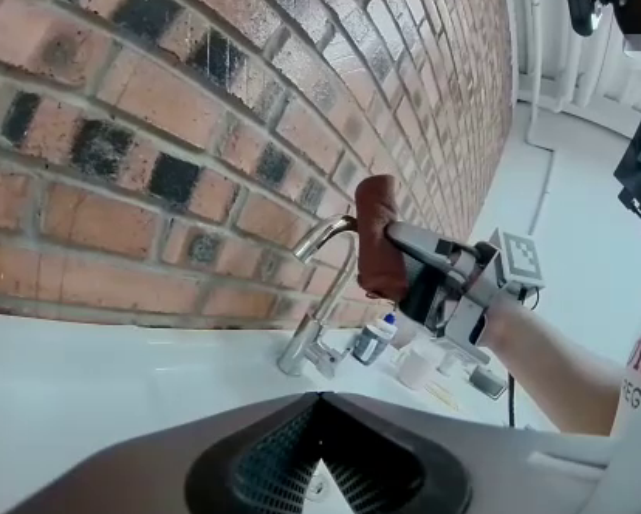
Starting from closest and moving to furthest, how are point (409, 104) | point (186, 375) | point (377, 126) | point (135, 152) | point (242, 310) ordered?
point (135, 152) < point (186, 375) < point (242, 310) < point (377, 126) < point (409, 104)

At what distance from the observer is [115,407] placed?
0.157 meters

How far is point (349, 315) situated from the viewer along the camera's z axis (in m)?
0.603

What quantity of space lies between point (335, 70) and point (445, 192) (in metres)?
0.632

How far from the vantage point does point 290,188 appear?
0.307 m

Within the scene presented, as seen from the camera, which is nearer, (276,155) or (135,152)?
(135,152)

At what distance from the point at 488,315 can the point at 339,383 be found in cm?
32.8

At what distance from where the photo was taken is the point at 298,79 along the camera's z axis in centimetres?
24.6

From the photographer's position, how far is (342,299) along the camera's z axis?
1.771 ft

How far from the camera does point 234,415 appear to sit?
0.250 ft

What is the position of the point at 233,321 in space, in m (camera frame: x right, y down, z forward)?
(-0.130, 0.094, 0.324)

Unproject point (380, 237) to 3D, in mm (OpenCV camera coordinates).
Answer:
(71, -24, 274)

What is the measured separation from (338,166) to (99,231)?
1.031ft

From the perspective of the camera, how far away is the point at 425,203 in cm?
66.2

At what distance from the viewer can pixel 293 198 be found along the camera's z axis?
318 millimetres

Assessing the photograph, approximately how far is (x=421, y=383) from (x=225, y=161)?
0.707 metres

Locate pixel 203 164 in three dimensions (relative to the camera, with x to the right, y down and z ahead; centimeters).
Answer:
(-11.6, -9.5, 21.7)

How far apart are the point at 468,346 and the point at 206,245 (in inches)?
12.00

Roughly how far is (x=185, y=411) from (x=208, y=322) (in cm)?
11.9

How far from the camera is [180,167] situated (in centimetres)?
20.1

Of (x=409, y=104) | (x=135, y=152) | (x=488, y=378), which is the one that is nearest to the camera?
(x=135, y=152)

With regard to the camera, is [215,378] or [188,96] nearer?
[188,96]
